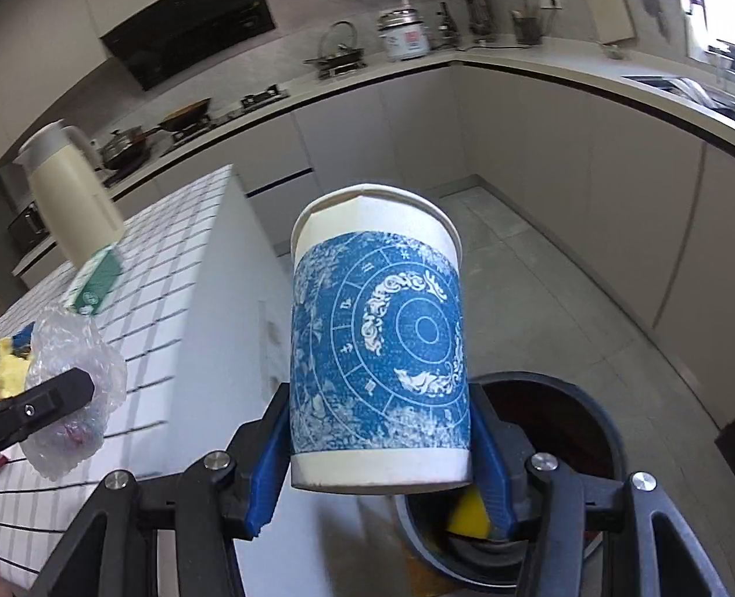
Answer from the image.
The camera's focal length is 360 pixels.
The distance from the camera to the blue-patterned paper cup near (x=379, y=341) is 90 mm.
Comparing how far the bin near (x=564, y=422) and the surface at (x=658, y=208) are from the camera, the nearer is the bin near (x=564, y=422).
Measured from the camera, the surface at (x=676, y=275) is 753 mm away.
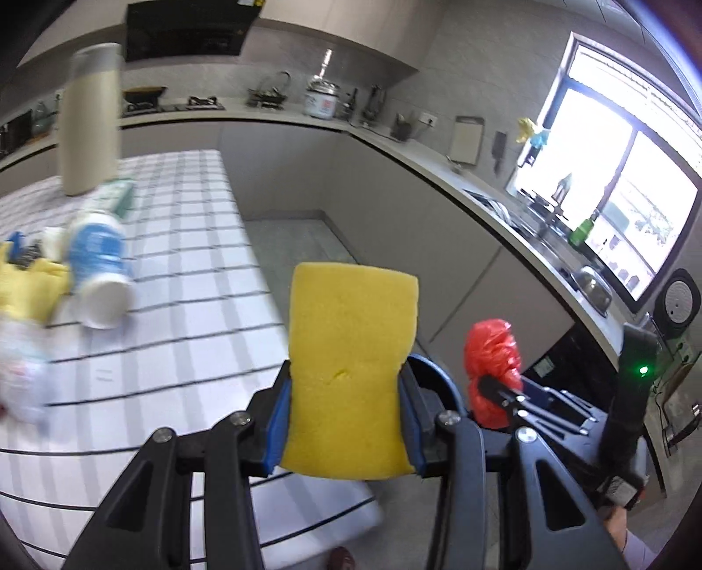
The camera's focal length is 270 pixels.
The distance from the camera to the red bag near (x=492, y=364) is 187 mm.
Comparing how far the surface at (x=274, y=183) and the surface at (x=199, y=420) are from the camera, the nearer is the surface at (x=199, y=420).
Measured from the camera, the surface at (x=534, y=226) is 1198 mm away.
